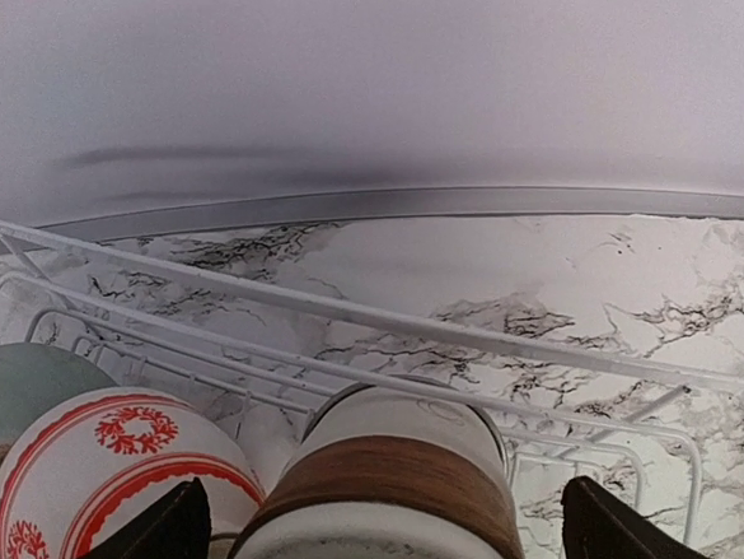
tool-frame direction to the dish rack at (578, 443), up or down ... Down
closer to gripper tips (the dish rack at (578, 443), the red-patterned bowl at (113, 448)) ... The red-patterned bowl
